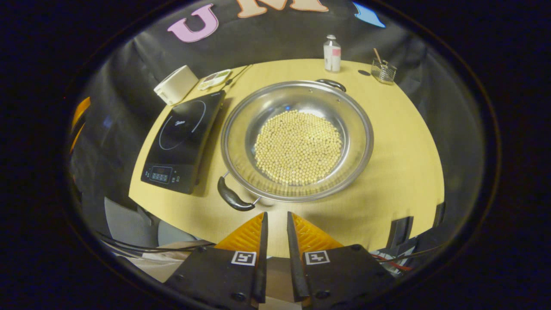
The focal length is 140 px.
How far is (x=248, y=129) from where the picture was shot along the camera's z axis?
0.989ft

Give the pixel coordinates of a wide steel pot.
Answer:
[297, 140]

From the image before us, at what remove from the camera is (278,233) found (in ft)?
0.741

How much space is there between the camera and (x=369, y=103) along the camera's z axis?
30.1cm

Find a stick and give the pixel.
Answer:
[377,55]

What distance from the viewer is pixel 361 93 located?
324 millimetres

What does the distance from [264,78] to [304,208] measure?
0.507m

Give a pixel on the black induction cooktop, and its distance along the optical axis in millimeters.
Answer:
[185,137], 319 millimeters

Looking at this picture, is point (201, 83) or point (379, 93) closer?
point (379, 93)

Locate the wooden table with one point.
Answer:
[400,163]

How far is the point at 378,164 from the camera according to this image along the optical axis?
0.765 feet

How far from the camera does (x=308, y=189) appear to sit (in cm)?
21.9

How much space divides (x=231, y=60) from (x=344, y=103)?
61.4 centimetres

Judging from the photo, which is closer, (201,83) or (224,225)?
(224,225)

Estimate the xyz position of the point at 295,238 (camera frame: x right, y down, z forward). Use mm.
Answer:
(15, 73, 93)

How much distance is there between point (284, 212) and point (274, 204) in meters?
0.026

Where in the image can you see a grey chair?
(129,215)

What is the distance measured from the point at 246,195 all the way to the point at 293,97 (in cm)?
27.6

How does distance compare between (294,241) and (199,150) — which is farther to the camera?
(199,150)

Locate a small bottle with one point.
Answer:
[332,54]

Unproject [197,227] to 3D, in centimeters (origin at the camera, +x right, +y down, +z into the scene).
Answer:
(-19.1, 19.0, 26.0)

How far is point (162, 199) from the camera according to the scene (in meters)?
0.313

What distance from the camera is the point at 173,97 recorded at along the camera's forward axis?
48.3 centimetres
